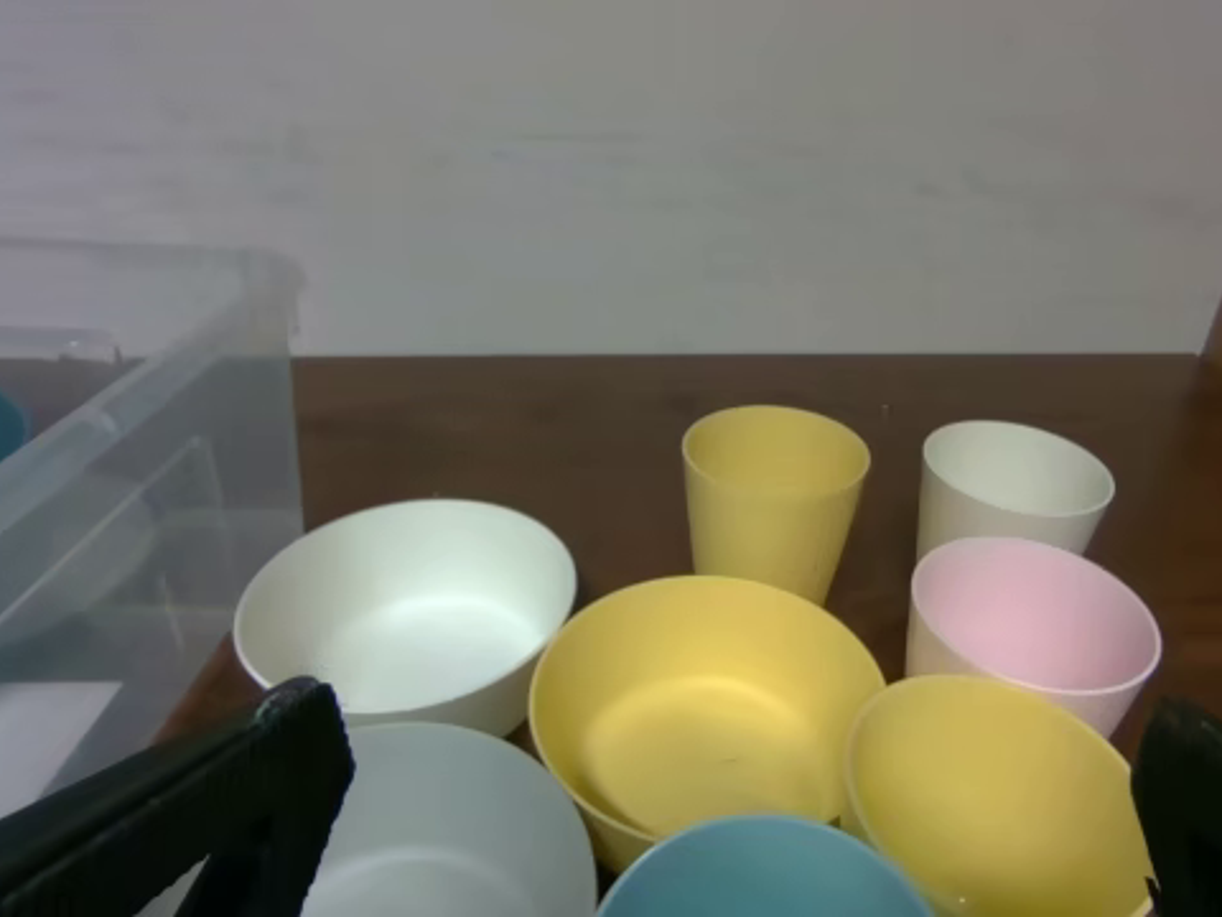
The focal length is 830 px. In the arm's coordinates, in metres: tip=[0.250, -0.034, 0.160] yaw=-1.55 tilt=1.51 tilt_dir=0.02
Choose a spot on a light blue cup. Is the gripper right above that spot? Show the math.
Light blue cup: at (749, 864)
Where the gripper would land: below the picture
Error right in the picture ≈ 0.007 m
Error up in the picture ≈ 0.058 m
Picture right, in the arm's axes = (cos(yaw), sin(yaw)) = (cos(-1.55), sin(-1.55)) = (0.021, -1.000)
Picture up, in the arm's axes = (-sin(yaw), cos(yaw)) = (1.000, 0.021)
Move = error right × picture right + error up × picture up = 0.007 × (0.021, -1.000) + 0.058 × (1.000, 0.021) = (0.058, -0.006) m
Goal = tip + move = (0.250, -0.034) + (0.058, -0.006) = (0.308, -0.040) m
Length of the move = √(0.058² + (-0.006)²) = 0.058 m
Lined up (within 0.02 m)? 0.058 ≥ 0.02, so no
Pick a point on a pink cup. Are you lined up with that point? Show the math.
Pink cup: at (1027, 615)
Where the gripper would land: below the picture
Error right in the picture ≈ 0.113 m
Error up in the picture ≈ 0.176 m
Picture right, in the arm's axes = (cos(yaw), sin(yaw)) = (cos(-1.55), sin(-1.55)) = (0.021, -1.000)
Picture up, in the arm's axes = (-sin(yaw), cos(yaw)) = (1.000, 0.021)
Move = error right × picture right + error up × picture up = 0.113 × (0.021, -1.000) + 0.176 × (1.000, 0.021) = (0.178, -0.109) m
Goal = tip + move = (0.250, -0.034) + (0.178, -0.109) = (0.428, -0.143) m
Length of the move = √(0.178² + (-0.109)²) = 0.209 m
Lined up (within 0.02 m)? 0.209 ≥ 0.02, so no
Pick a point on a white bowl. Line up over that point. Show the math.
White bowl: at (411, 607)
Where the gripper would land: below the picture
Error right in the picture ≈ -0.135 m
Error up in the picture ≈ 0.215 m
Picture right, in the arm's axes = (cos(yaw), sin(yaw)) = (cos(-1.55), sin(-1.55)) = (0.021, -1.000)
Picture up, in the arm's axes = (-sin(yaw), cos(yaw)) = (1.000, 0.021)
Move = error right × picture right + error up × picture up = -0.135 × (0.021, -1.000) + 0.215 × (1.000, 0.021) = (0.212, 0.140) m
Goal = tip + move = (0.250, -0.034) + (0.212, 0.140) = (0.462, 0.106) m
Length of the move = √(0.212² + 0.140²) = 0.254 m
Lined up already (within 0.02 m)? 0.254 ≥ 0.02, so no
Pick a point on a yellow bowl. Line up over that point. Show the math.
Yellow bowl: at (703, 678)
Where the gripper would land: below the picture
Error right in the picture ≈ -0.007 m
Error up in the picture ≈ 0.185 m
Picture right, in the arm's axes = (cos(yaw), sin(yaw)) = (cos(-1.55), sin(-1.55)) = (0.021, -1.000)
Picture up, in the arm's axes = (-sin(yaw), cos(yaw)) = (1.000, 0.021)
Move = error right × picture right + error up × picture up = -0.007 × (0.021, -1.000) + 0.185 × (1.000, 0.021) = (0.185, 0.011) m
Goal = tip + move = (0.250, -0.034) + (0.185, 0.011) = (0.435, -0.023) m
Length of the move = √(0.185² + 0.011²) = 0.185 m
Lined up already (within 0.02 m)? 0.185 ≥ 0.02, so no
